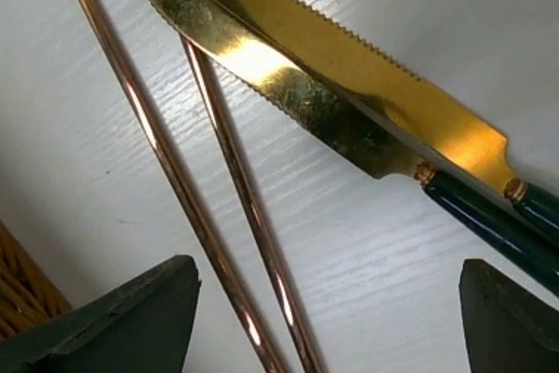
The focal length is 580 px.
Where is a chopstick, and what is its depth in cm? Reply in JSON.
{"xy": [244, 307], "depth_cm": 22.7}
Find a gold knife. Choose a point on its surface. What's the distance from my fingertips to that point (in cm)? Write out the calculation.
Where the fingertips would meet: pixel (325, 270), depth ≈ 14.9 cm
Gold knife: pixel (182, 3), depth ≈ 17.5 cm
Ahead = object depth − fingertip depth = 17.5 − 14.9 = 2.6 cm
Right of the fingertips ≈ -4.4 cm
Down from the fingertips ≈ -7.7 cm
Total distance = √(ahead² + right² + down²) = √(2.6² + (-4.4)² + (-7.7)²) = 9.2 cm
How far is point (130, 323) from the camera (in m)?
0.105
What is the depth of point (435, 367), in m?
0.226
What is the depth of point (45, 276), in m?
0.243
